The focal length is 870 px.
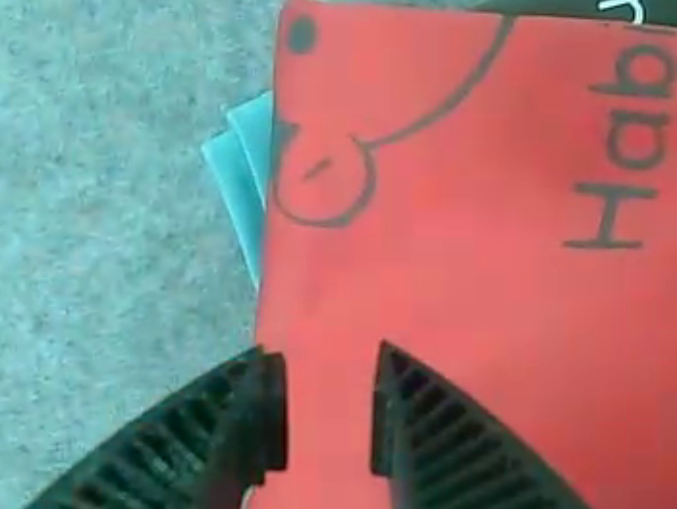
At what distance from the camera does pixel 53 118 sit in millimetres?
264

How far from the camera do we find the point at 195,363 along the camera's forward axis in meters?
0.27

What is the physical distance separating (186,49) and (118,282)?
73 mm

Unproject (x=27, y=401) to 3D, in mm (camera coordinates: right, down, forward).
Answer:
(-95, 45, 267)

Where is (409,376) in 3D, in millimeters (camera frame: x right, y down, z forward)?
(11, 18, 129)

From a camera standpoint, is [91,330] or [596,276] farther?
[91,330]

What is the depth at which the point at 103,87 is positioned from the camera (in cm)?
26.4

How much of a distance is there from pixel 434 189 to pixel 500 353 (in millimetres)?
40

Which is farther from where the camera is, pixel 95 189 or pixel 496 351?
pixel 95 189

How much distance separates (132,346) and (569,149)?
14.3cm

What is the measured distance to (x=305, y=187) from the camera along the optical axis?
0.20 m

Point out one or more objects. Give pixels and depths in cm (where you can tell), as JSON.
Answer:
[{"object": "teal shirt", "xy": [236, 170], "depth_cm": 25.3}, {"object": "red shirt", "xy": [620, 384]}]

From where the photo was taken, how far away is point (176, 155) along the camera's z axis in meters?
0.26

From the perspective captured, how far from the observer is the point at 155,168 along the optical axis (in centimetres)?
26.4

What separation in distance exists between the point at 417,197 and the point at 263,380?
84 mm

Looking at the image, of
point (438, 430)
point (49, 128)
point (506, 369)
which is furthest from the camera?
point (49, 128)

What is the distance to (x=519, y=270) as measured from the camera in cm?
19.8

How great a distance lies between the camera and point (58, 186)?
0.869 feet
